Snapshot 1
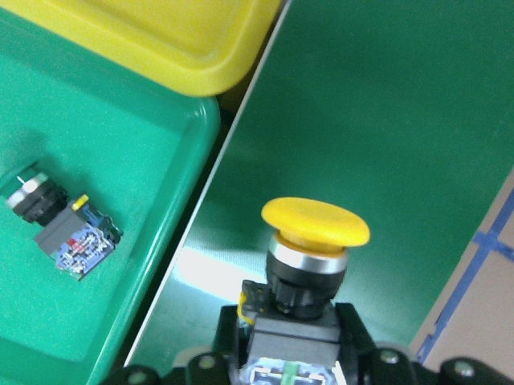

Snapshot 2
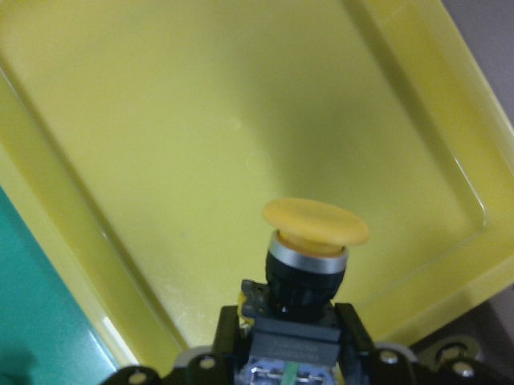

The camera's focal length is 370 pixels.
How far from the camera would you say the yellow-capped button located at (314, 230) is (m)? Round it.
0.13 m from the camera.
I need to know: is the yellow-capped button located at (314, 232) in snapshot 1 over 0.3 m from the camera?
no
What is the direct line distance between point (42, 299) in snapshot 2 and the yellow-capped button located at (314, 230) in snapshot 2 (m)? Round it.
Straight line: 0.20 m.
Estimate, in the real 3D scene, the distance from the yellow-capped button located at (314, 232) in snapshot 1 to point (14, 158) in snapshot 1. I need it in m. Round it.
0.22 m or so.
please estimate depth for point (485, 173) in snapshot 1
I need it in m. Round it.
It's 0.20 m away.
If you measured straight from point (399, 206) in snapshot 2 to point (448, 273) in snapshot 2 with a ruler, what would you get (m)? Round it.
Approximately 0.05 m.
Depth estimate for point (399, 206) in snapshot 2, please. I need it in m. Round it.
It's 0.24 m away.
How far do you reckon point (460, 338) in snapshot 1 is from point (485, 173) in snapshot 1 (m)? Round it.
The distance is about 0.18 m.
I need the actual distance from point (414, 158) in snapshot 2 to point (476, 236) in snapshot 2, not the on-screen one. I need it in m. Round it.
Looks like 0.06 m.
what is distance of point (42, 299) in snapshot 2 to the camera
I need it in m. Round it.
I'd say 0.24 m.
